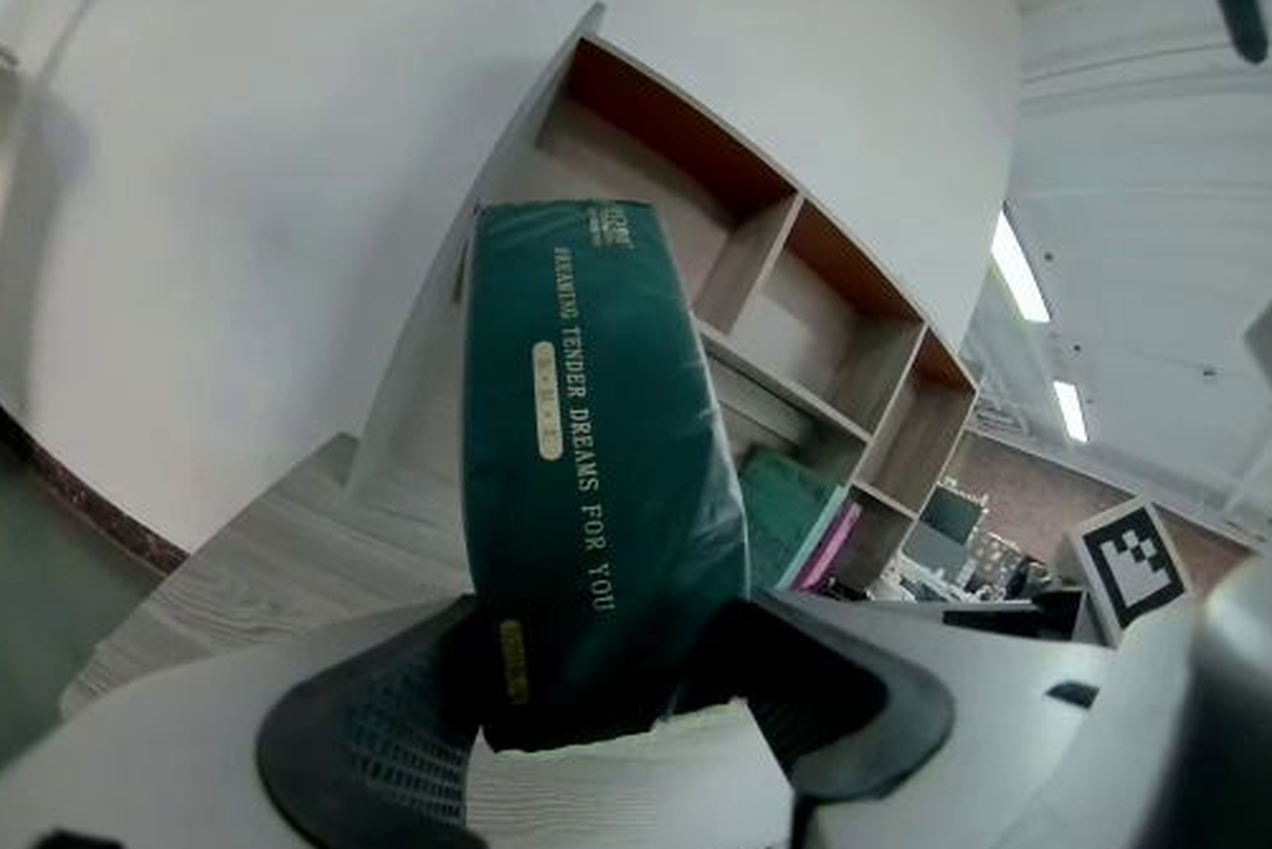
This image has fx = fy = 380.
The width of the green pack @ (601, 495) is 0.08 metres.
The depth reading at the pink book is 0.49 metres.
